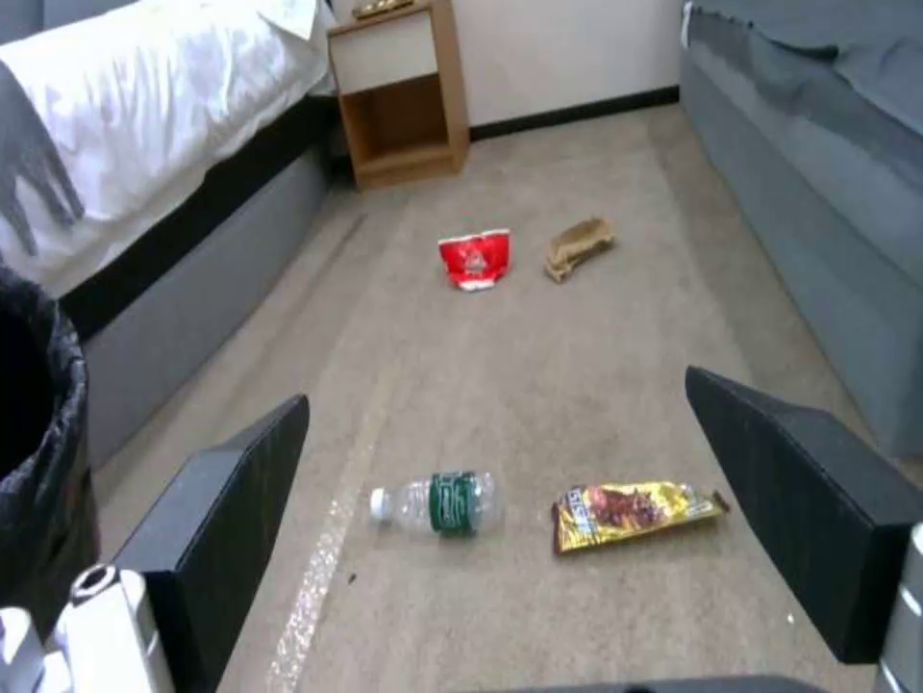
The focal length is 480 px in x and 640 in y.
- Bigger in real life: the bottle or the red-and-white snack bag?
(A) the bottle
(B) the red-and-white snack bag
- (A)
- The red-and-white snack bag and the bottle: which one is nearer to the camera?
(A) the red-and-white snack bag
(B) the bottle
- (B)
